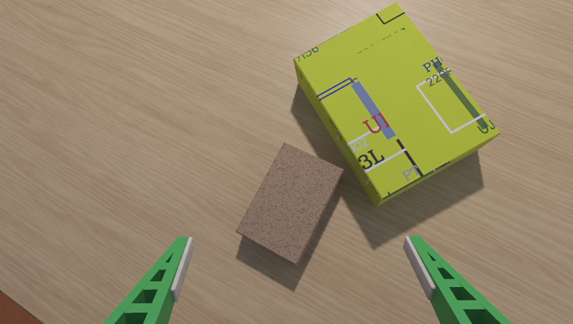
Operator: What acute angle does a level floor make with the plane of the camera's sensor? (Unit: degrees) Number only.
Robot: 16
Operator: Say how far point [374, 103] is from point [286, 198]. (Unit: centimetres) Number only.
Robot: 7.8
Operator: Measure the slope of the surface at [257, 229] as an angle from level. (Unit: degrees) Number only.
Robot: 0
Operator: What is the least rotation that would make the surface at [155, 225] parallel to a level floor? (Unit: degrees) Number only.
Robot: 0
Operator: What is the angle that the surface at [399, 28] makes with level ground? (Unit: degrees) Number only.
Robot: 0
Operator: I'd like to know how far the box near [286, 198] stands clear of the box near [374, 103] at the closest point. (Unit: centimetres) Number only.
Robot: 0.7
